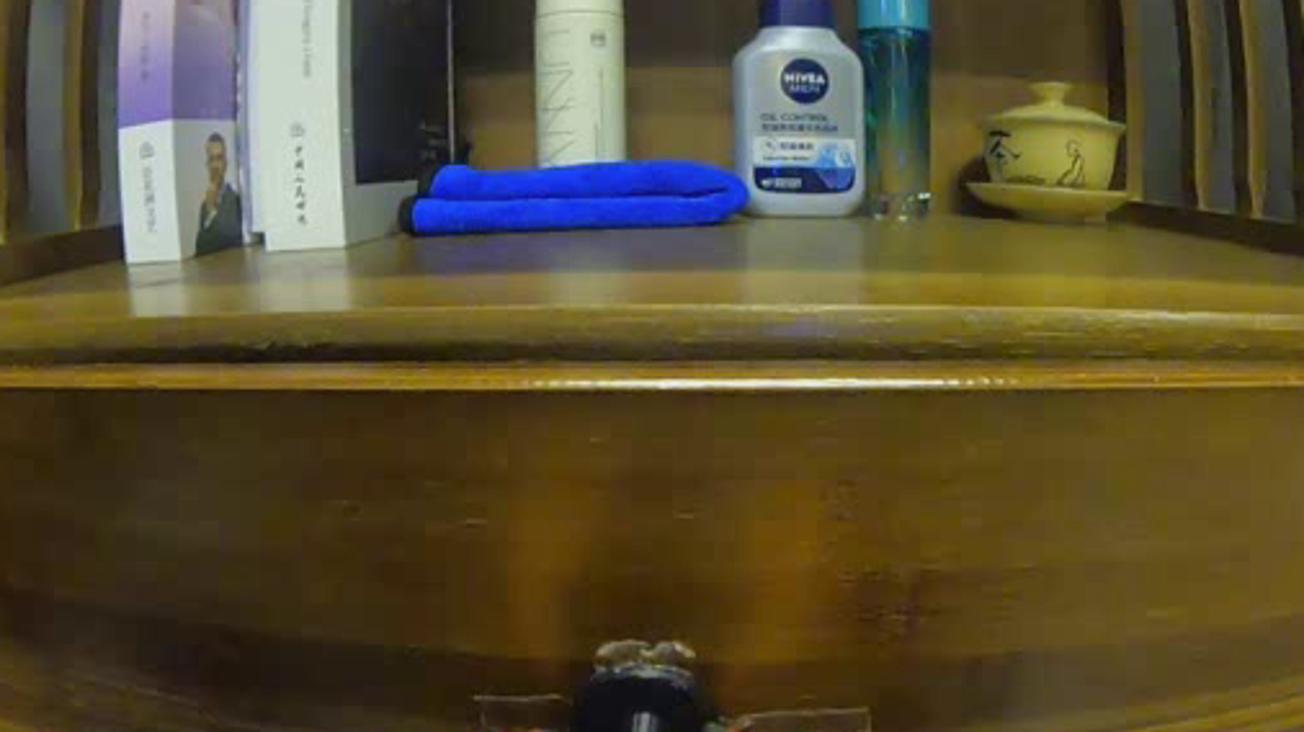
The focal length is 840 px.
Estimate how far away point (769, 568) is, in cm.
15.2
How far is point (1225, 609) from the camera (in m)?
0.147
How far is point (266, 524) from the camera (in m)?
0.156
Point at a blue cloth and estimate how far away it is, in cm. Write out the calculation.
Position in the image: (661, 192)
Edge pixels: (418, 200), (742, 192)
Size in the image = √((742 - 418)² + (200 - 192)²) = 324 px
Real size ≈ 13.0 cm
Distance = focal length · real size / size in the image = 840 · 13.0 / 324 = 33.7 cm
